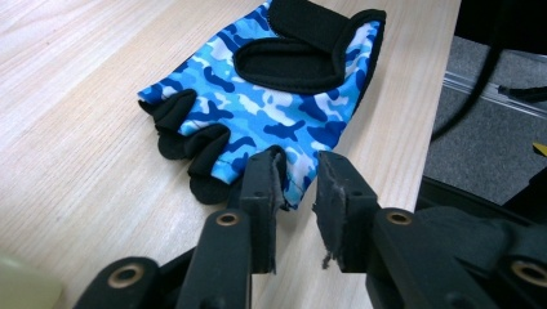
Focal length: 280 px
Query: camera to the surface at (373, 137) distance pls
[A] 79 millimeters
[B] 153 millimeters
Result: B
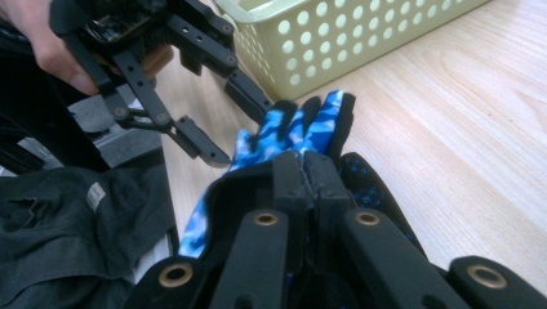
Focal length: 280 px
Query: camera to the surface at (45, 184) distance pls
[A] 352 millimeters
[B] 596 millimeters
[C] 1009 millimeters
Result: A
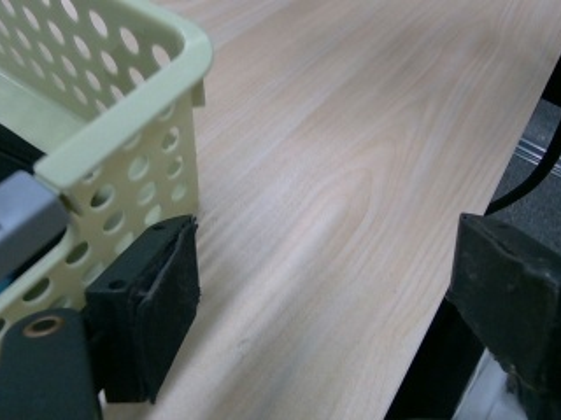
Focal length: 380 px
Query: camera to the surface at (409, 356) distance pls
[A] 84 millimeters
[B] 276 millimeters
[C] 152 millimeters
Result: C
